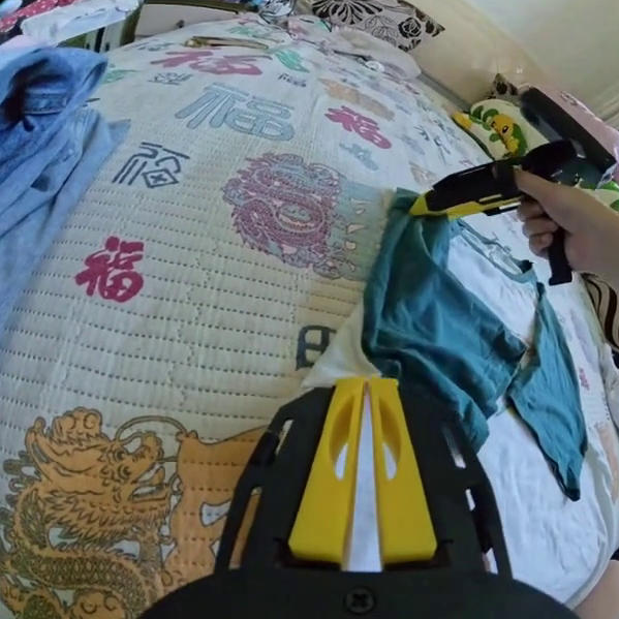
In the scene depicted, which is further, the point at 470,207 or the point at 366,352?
the point at 470,207

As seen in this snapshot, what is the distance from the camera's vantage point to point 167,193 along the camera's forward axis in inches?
9.37

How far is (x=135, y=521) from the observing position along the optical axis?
117 mm

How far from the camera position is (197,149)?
0.283 meters

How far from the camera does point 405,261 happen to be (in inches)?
11.14

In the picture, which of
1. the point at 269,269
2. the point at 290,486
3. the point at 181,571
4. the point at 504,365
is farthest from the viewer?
the point at 504,365

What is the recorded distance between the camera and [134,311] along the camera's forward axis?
0.180 metres

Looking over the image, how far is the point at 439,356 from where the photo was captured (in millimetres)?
234

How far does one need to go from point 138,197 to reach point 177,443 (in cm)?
19.8

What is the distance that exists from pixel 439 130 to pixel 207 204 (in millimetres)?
822

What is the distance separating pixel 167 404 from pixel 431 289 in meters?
0.243

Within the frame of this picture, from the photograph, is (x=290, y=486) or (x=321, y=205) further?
(x=321, y=205)

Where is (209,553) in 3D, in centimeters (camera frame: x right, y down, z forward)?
(-6.4, 12.8, 12.1)

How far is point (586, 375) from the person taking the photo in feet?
1.358

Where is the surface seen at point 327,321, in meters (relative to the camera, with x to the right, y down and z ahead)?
(0.014, 0.009, 0.228)

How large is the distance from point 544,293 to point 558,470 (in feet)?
1.063

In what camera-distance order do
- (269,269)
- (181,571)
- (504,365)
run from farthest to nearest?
1. (504,365)
2. (269,269)
3. (181,571)

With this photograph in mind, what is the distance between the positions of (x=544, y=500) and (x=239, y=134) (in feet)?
1.842

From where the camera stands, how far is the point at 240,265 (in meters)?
0.226

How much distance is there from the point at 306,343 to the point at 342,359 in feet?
0.095

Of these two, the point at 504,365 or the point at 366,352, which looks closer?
the point at 366,352

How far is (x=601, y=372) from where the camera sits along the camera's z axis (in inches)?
19.66

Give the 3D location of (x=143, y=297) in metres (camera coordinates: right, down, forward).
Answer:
(-0.114, -0.013, 0.187)
